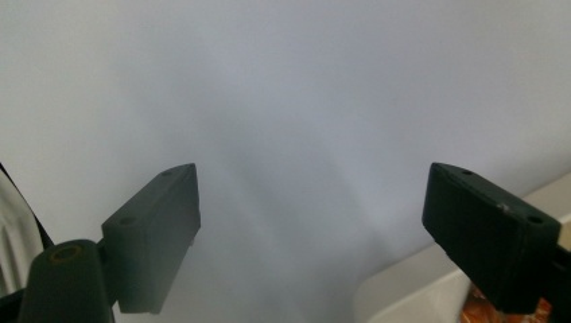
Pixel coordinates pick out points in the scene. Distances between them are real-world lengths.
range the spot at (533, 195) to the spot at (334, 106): 5.5 in
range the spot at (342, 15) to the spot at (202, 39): 3.6 in
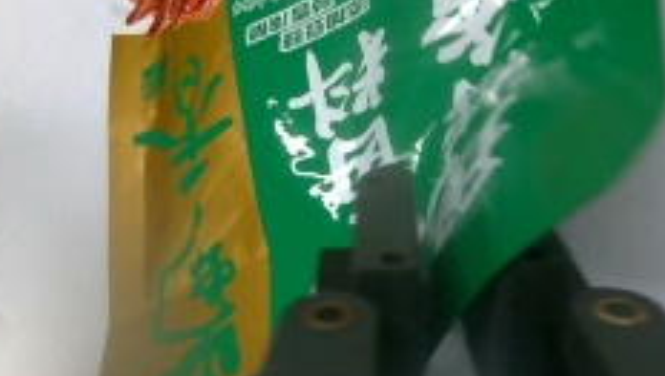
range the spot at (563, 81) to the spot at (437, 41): 1.3 in
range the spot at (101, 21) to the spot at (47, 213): 3.0 in
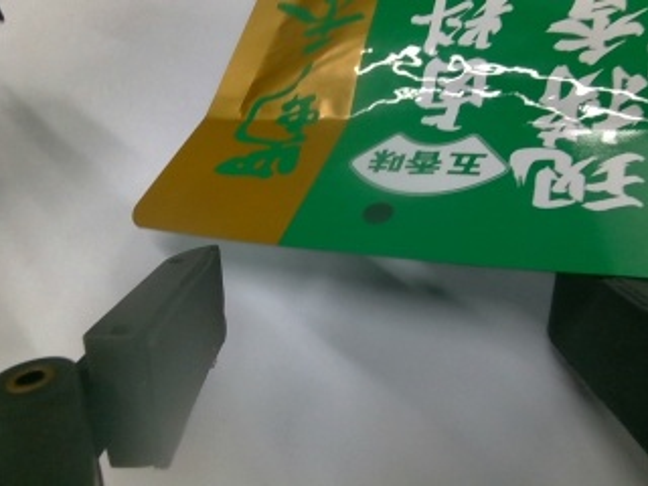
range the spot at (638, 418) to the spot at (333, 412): 2.6 in
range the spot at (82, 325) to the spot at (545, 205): 5.8 in
